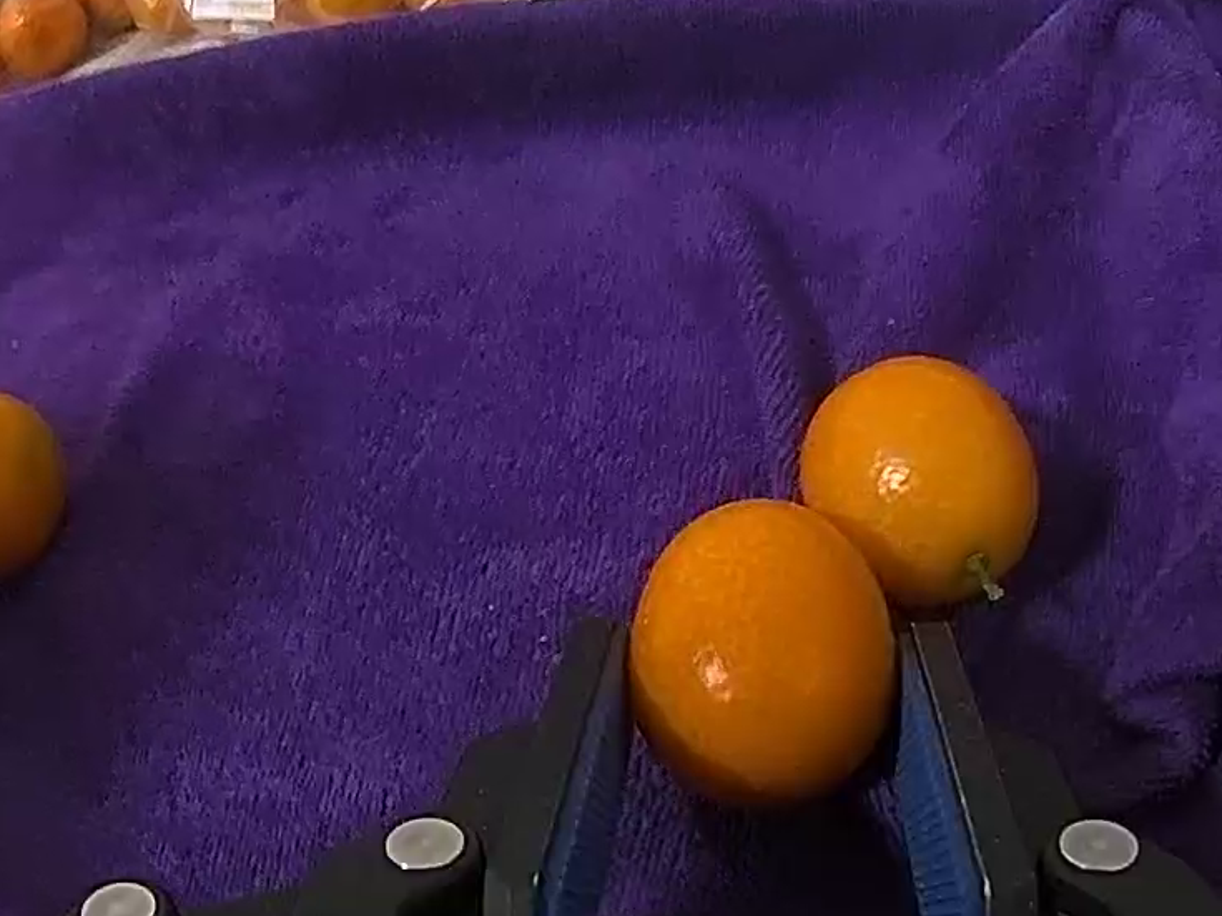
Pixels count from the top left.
Let me know whether the orange near (763,667) exceeds 0.51 inches in width.
yes

How far is the orange near (763,667) located from the purple towel near (394,329)? In inches, please. A rough figure will do.
The orange near (763,667) and the purple towel near (394,329) are 5 inches apart.

